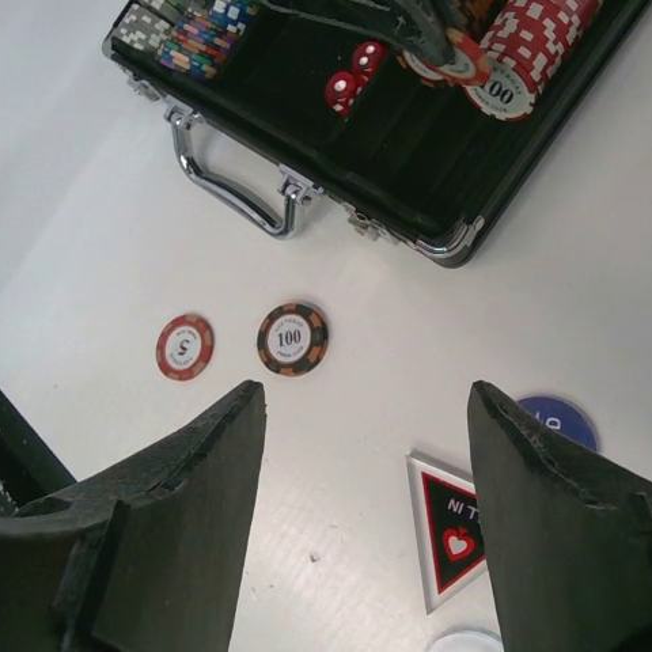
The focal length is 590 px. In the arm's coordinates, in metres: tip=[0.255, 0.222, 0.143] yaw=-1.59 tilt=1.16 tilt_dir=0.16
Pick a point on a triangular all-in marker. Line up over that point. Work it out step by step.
Triangular all-in marker: at (446, 512)
Going straight down, the gripper lands at: (483, 426)
Error right in the image ≈ -0.019 m
Error up in the image ≈ -0.040 m
Image right, in the arm's axes = (cos(yaw), sin(yaw)) = (cos(-1.59), sin(-1.59)) = (-0.019, -1.000)
Image up, in the arm's axes = (-sin(yaw), cos(yaw)) = (1.000, -0.019)
Move = error right * image right + error up * image up = -0.019 * (-0.019, -1.000) + (-0.040) * (1.000, -0.019) = (-0.040, 0.020) m
Target = tip + move = (0.255, 0.222) + (-0.040, 0.020) = (0.215, 0.242) m
Length of the move = sqrt((-0.040)^2 + 0.020^2) = 0.045 m
Lined up to begin with (within 0.02 m)? 0.045 >= 0.02, so no
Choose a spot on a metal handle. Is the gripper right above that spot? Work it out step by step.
Metal handle: at (298, 189)
Going straight down, the gripper lands at: (483, 426)
Error right in the image ≈ -0.086 m
Error up in the image ≈ 0.124 m
Image right, in the arm's axes = (cos(yaw), sin(yaw)) = (cos(-1.59), sin(-1.59)) = (-0.019, -1.000)
Image up, in the arm's axes = (-sin(yaw), cos(yaw)) = (1.000, -0.019)
Move = error right * image right + error up * image up = -0.086 * (-0.019, -1.000) + 0.124 * (1.000, -0.019) = (0.126, 0.084) m
Target = tip + move = (0.255, 0.222) + (0.126, 0.084) = (0.381, 0.306) m
Length of the move = sqrt(0.126^2 + 0.084^2) = 0.151 m
Lined up (within 0.02 m)? 0.151 >= 0.02, so no
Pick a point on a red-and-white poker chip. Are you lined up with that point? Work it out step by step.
Red-and-white poker chip: at (186, 342)
Going straight down, the gripper lands at: (483, 426)
Error right in the image ≈ -0.177 m
Error up in the image ≈ 0.054 m
Image right, in the arm's axes = (cos(yaw), sin(yaw)) = (cos(-1.59), sin(-1.59)) = (-0.019, -1.000)
Image up, in the arm's axes = (-sin(yaw), cos(yaw)) = (1.000, -0.019)
Move = error right * image right + error up * image up = -0.177 * (-0.019, -1.000) + 0.054 * (1.000, -0.019) = (0.057, 0.176) m
Target = tip + move = (0.255, 0.222) + (0.057, 0.176) = (0.312, 0.398) m
Length of the move = sqrt(0.057^2 + 0.176^2) = 0.185 m
Lined up (within 0.02 m)? 0.185 >= 0.02, so no
